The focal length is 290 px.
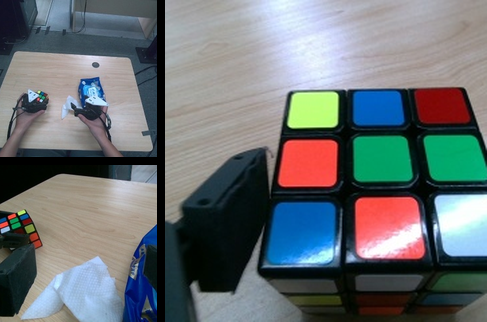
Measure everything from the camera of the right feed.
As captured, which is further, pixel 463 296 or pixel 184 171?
pixel 184 171

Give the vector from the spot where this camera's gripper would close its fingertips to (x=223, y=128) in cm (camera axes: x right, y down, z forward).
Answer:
(-7.5, -2.0, 5.6)

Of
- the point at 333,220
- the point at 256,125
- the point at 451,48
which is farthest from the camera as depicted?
the point at 451,48

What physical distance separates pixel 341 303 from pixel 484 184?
0.048 meters

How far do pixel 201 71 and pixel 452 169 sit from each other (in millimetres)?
185

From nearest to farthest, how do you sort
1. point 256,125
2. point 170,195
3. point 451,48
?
point 170,195 < point 256,125 < point 451,48

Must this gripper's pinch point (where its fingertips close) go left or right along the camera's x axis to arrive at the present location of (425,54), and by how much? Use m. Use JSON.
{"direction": "right", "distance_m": 0.048}

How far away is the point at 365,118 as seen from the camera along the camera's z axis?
7.5 centimetres

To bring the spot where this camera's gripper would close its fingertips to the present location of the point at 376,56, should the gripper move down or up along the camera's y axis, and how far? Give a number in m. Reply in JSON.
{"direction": "up", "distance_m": 0.071}

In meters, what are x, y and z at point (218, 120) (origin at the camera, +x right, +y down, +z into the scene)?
(-0.061, -0.023, 0.171)

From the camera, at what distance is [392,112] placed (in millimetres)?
76

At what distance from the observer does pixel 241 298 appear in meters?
0.113

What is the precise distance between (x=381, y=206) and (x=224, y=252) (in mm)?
37

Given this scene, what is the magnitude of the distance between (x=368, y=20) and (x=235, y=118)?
4.96 inches

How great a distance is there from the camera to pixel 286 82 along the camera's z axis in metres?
0.184

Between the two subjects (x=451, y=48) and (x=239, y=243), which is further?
(x=451, y=48)

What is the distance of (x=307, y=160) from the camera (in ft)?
0.229

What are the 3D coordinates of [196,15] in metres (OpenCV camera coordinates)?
(-0.105, -0.119, 0.245)

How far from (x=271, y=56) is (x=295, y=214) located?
0.165 metres

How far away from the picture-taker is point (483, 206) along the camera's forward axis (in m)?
0.058

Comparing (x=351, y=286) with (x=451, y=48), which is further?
(x=451, y=48)

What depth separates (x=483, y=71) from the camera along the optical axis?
0.564 feet

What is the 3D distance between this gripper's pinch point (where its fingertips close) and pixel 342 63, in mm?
103

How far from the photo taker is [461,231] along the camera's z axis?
5.5 centimetres

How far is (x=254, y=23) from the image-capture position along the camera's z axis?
230mm

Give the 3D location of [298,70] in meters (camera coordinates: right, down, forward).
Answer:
(-0.017, -0.059, 0.190)

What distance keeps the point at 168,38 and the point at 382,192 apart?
234mm
